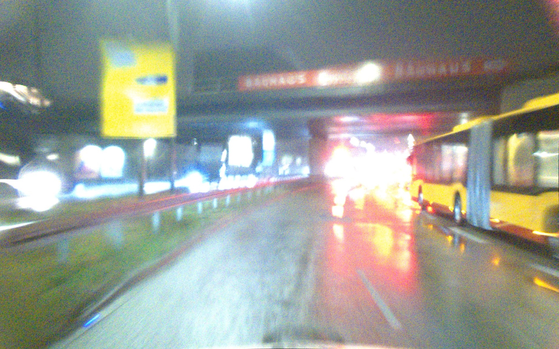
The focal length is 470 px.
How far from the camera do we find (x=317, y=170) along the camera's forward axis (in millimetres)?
53003

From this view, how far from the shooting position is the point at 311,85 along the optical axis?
31.6m

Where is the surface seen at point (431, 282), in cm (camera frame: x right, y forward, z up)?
(218, 694, -156)

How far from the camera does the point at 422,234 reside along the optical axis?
40.0ft

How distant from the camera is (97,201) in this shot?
1859 centimetres

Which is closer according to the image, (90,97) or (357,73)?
(90,97)

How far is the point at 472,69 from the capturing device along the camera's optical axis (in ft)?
91.2

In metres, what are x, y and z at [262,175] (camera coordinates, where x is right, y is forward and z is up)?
(-1.33, 29.51, -0.22)

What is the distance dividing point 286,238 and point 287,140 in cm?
1871

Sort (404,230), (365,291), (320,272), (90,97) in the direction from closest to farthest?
(365,291) → (320,272) → (404,230) → (90,97)

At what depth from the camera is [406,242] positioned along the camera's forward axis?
10.9 m

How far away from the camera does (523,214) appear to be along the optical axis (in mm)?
9827

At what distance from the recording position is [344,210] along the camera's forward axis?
1834 centimetres

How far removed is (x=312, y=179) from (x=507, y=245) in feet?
140

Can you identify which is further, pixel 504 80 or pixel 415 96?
pixel 415 96

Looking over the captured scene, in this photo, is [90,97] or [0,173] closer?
[90,97]

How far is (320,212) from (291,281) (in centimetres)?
1121

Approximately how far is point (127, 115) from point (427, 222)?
34.1 feet

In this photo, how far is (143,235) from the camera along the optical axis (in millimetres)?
9938

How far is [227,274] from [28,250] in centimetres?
292

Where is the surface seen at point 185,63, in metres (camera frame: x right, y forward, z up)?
(-3.21, 15.31, 3.35)

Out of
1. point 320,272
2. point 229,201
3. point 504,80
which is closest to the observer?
point 320,272

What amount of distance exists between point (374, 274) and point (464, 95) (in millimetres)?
25456
